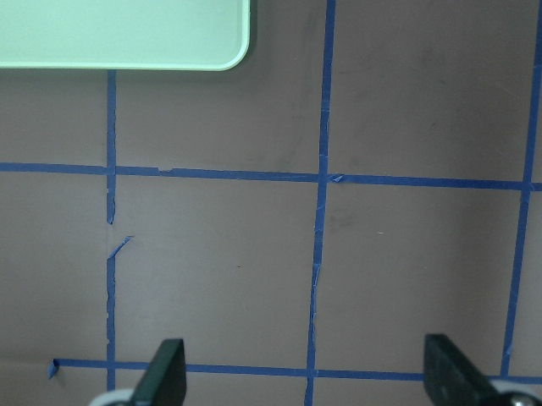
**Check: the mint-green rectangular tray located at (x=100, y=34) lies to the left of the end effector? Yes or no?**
yes

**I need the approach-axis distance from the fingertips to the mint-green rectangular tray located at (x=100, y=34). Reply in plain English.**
Ignoring sideways offset, the mint-green rectangular tray located at (x=100, y=34) is ahead of the fingertips along the tool axis by 29.6 cm.

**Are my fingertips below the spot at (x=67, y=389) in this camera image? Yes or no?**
No.

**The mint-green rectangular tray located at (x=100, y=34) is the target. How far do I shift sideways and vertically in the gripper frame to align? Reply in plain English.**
Aligning the claw with the mint-green rectangular tray located at (x=100, y=34) in gripper coordinates takes 20.6 cm to the left and 21.7 cm up.

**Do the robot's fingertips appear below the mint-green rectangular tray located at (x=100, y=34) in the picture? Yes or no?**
Yes.

